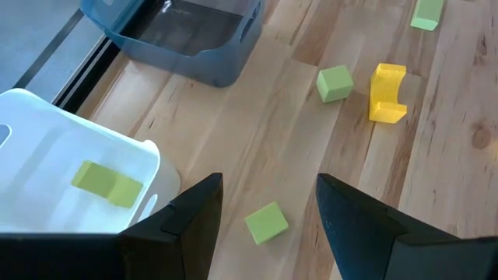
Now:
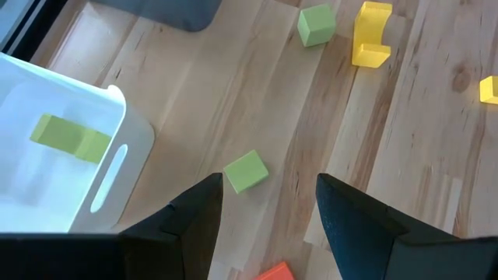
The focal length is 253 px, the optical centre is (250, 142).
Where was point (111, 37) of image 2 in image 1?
[148, 91]
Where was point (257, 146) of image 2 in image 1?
[277, 197]
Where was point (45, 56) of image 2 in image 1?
[90, 107]
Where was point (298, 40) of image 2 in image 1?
[317, 96]
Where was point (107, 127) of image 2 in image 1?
[140, 174]
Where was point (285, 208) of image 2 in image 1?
[305, 261]
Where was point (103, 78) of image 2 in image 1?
[137, 127]
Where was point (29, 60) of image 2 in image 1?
[75, 112]
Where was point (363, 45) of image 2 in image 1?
[380, 103]
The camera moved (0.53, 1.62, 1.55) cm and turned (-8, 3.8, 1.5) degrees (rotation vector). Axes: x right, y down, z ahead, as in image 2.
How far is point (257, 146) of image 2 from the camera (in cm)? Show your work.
In image 1: (277, 197)
Lens distortion: small
Corrected for the turn = (277, 197) rotated by (8, -3.8, -1.5) degrees = (261, 160)
Parallax in y = 160 - 146 = 14 px
Pixels from centre = 160 - 142 = 18 px
Depth = (focal length * move down - pixels from centre * move ahead) / parallax = (253 * 1.62 - 18 * 1.55) / 14 = (409.86 - 27.9) / 14 = 381.96 / 14 = 27.3 cm
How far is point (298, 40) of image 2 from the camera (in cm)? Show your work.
In image 1: (317, 96)
Lens distortion: small
Corrected for the turn = (317, 96) rotated by (8, -3.8, -1.5) degrees = (300, 58)
Parallax in y = 58 - 40 = 18 px
Pixels from centre = 58 - 142 = -84 px
Depth = (focal length * move down - pixels from centre * move ahead) / parallax = (253 * 1.62 - (-84) * 1.55) / 18 = (409.86 - (-130.2)) / 18 = 540.06 / 18 = 30.0 cm
